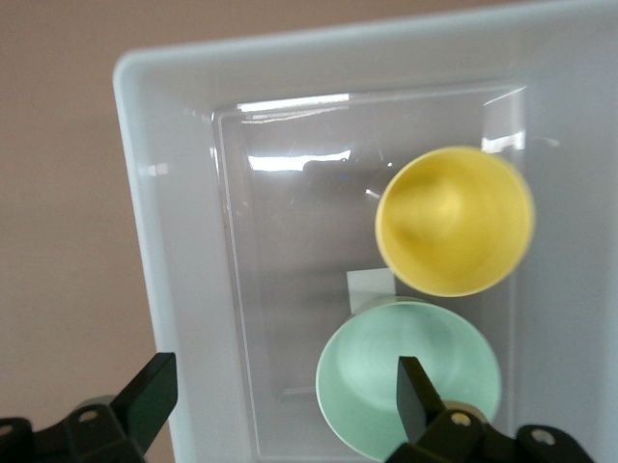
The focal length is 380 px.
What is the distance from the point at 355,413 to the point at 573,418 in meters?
0.143

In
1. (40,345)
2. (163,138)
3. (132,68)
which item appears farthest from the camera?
(40,345)

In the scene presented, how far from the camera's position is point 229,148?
0.274 meters

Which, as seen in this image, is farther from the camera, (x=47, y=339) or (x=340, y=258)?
(x=47, y=339)

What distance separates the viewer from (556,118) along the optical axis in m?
0.237

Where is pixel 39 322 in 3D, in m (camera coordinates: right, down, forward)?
(-0.235, 0.075, 0.320)

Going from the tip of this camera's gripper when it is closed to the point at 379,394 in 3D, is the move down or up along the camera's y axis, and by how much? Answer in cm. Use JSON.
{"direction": "down", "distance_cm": 6.2}

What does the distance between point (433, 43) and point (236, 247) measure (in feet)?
0.616

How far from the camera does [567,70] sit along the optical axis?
215 millimetres

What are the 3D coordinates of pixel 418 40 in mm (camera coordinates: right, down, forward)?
(51, -94, 179)

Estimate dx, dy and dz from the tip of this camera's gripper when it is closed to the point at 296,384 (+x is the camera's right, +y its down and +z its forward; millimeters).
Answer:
(-2, 58, 136)

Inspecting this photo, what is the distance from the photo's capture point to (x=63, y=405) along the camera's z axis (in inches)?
13.03

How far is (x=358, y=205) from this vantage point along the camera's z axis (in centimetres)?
27.2

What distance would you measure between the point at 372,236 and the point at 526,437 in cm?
18.6

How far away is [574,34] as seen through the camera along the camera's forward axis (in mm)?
184

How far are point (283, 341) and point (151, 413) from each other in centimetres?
17.3

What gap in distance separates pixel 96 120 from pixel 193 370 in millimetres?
203

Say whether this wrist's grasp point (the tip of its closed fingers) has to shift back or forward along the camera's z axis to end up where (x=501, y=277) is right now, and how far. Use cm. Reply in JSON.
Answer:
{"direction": "forward", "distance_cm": 2.5}

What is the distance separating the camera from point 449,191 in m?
0.254

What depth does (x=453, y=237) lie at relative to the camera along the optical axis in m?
0.252

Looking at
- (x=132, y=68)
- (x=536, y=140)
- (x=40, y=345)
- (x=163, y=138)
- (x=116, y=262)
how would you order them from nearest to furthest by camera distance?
(x=132, y=68), (x=163, y=138), (x=536, y=140), (x=116, y=262), (x=40, y=345)

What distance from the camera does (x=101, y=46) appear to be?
0.897 feet

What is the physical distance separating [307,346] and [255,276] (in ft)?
0.227

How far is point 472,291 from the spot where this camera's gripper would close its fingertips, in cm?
10.2

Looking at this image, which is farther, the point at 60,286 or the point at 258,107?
the point at 60,286

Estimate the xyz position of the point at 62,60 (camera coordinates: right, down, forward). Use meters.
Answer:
(-0.188, -0.132, 0.280)

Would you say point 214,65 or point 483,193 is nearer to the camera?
point 214,65
